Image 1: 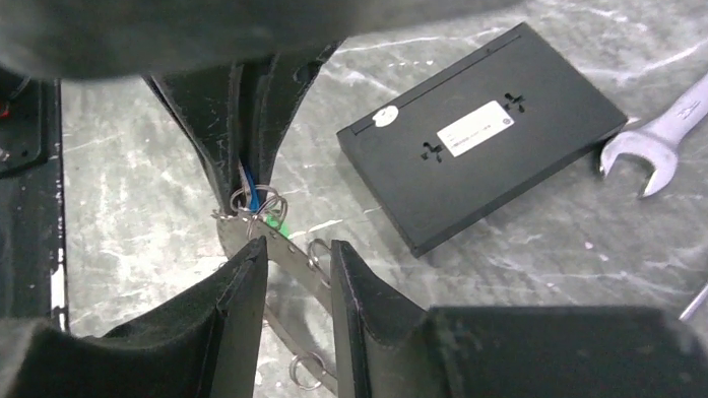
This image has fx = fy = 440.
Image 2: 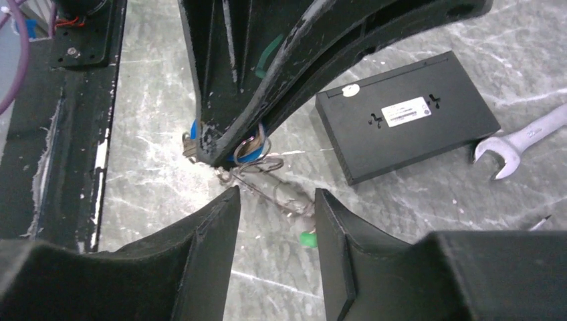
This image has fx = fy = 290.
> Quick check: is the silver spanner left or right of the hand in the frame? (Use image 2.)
right
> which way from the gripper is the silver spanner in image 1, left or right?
right
